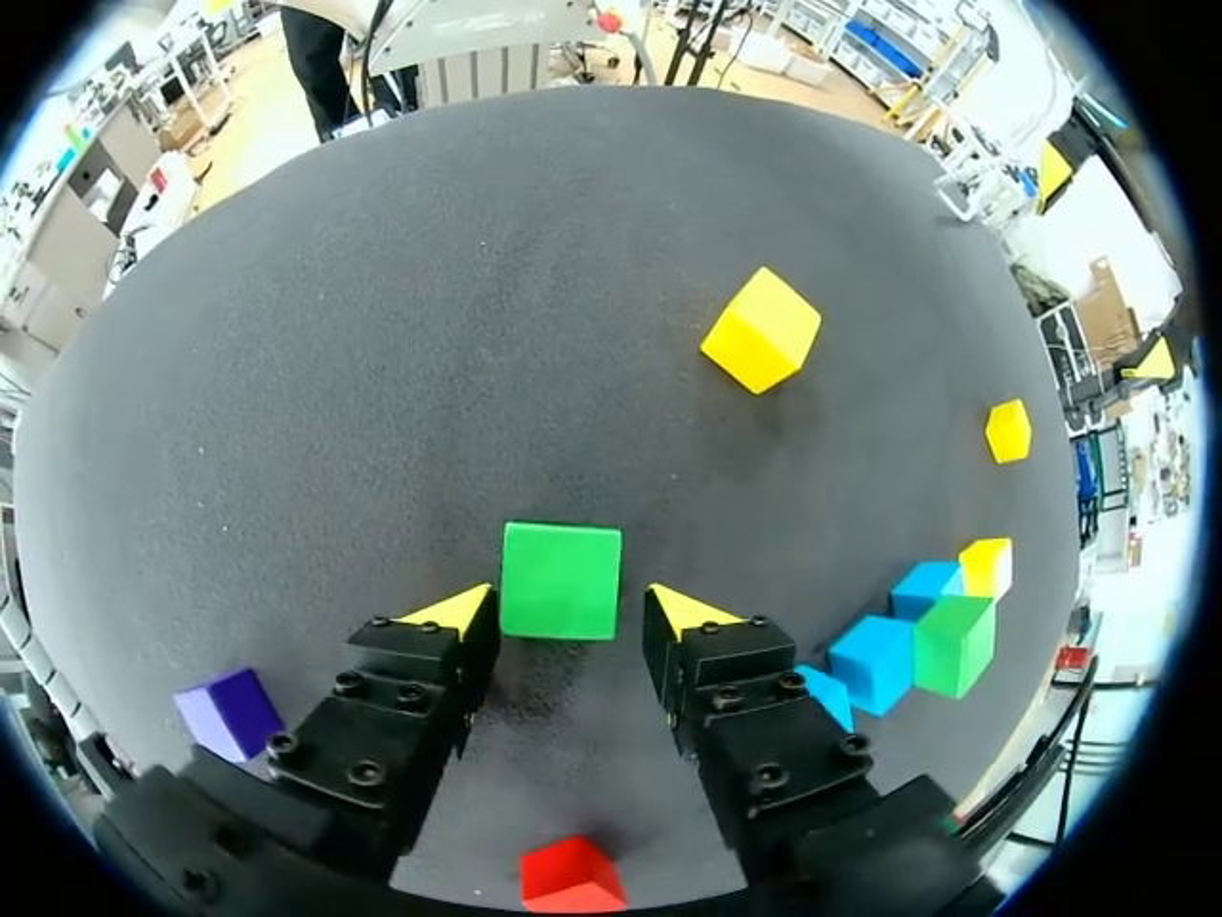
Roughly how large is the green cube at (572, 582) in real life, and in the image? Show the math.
Actual size ≈ 2.9 cm
Opposite edges: (503, 578), (617, 585)
Size in pixels = √((617 − 503)² + (585 − 578)²) = 114 px
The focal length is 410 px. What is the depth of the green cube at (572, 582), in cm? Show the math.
Distance = focal length × actual size / size in pixels = 410 × 2.9 / 114 = 10.4 cm
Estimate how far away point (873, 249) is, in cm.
18.6
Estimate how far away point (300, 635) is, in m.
0.107
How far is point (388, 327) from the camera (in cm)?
13.4
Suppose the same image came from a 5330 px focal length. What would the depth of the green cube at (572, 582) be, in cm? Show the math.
Distance = focal length × actual size / size in pixels = 5330 × 2.9 / 114 = 135.6 cm
